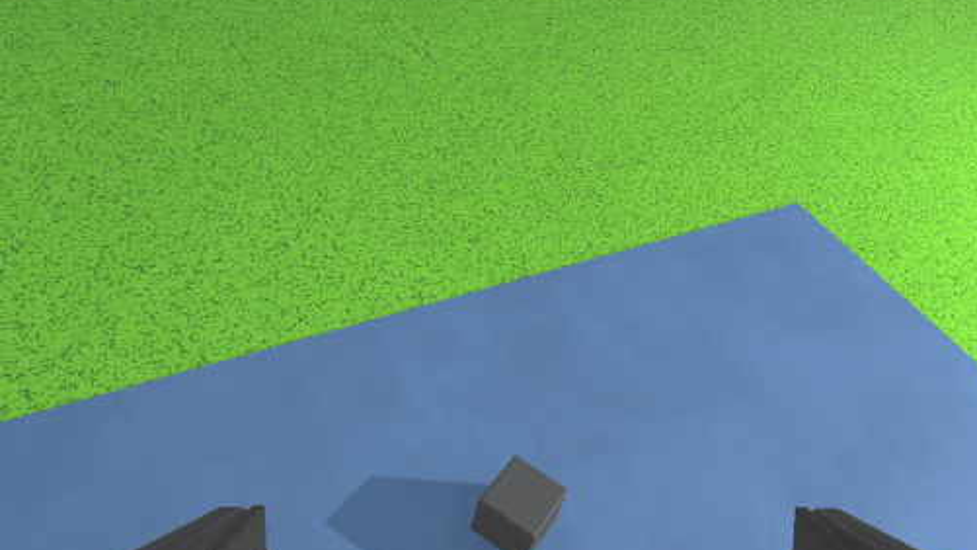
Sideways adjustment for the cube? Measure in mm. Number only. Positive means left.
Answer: 4
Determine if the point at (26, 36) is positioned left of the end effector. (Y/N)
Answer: Y.
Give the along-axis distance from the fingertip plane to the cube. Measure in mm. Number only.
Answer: 63
